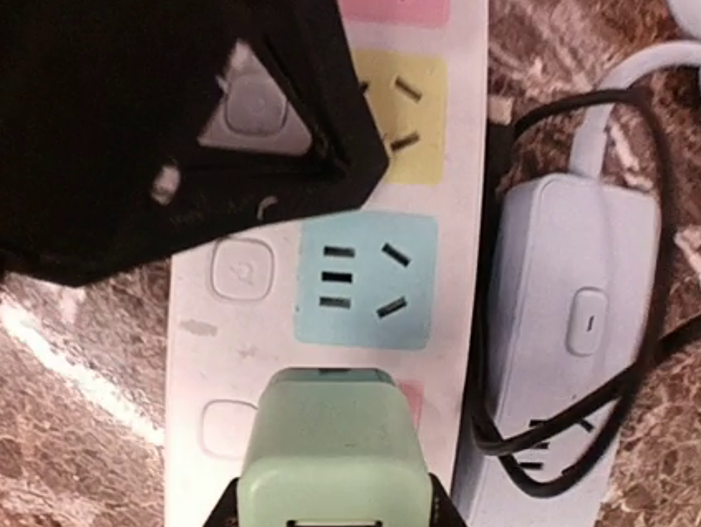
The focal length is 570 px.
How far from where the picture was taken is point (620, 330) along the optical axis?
0.486 feet

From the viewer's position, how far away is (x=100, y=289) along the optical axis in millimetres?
166

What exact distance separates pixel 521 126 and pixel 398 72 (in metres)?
0.054

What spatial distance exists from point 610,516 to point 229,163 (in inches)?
7.10

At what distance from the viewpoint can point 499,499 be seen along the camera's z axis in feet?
0.487

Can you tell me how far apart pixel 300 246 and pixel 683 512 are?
183 millimetres

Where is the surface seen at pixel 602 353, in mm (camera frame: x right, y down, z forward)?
(71, 26, 148)

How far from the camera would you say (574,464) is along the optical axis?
149 millimetres

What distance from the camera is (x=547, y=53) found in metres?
0.171

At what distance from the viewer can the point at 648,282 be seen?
148 millimetres

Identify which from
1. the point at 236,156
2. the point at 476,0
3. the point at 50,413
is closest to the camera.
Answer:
the point at 236,156

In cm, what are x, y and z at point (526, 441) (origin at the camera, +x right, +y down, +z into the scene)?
(4.7, 4.8, 14.3)

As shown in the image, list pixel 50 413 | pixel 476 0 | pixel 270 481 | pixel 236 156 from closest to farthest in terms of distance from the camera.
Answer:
pixel 270 481
pixel 236 156
pixel 476 0
pixel 50 413

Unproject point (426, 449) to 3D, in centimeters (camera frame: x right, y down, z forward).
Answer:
(2.0, 4.9, 14.4)

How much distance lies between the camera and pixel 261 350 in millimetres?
140

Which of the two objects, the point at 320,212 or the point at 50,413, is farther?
the point at 50,413

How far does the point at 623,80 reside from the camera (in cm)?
15.3

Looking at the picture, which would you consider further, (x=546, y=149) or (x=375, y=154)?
(x=546, y=149)

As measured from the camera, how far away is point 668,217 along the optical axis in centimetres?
17.7

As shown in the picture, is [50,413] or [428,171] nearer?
[428,171]

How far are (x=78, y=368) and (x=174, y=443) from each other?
5.1 centimetres

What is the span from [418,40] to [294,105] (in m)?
0.045

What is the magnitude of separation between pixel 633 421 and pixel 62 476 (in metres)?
0.198
